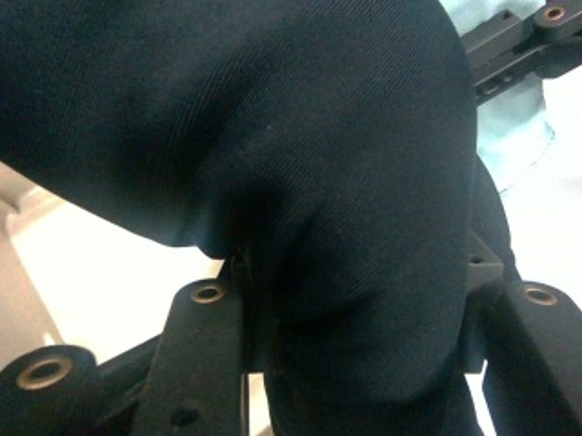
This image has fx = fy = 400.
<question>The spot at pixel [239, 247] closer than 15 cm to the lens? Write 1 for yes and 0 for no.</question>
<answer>1</answer>
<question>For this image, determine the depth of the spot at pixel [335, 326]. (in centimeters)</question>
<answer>Estimated at 7 cm.</answer>
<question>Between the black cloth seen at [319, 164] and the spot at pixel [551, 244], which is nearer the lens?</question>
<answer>Closer: the black cloth seen at [319, 164]</answer>
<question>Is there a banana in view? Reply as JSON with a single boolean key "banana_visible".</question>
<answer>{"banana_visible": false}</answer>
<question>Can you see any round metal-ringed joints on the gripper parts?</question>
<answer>Yes, several of them.</answer>
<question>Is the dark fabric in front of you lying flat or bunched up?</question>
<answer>It is bunched up and draped in folds.</answer>
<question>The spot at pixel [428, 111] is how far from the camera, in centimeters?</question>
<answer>I'd say 6 cm.</answer>
